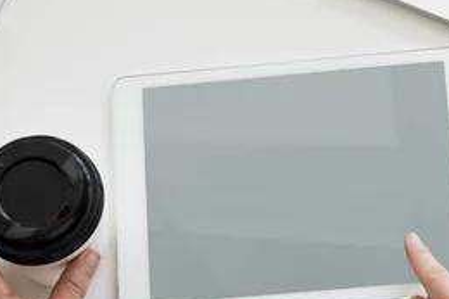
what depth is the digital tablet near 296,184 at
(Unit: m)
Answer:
1.143 metres
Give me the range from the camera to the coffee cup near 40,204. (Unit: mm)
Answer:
1080 millimetres
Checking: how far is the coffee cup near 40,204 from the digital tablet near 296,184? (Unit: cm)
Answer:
17.4 centimetres
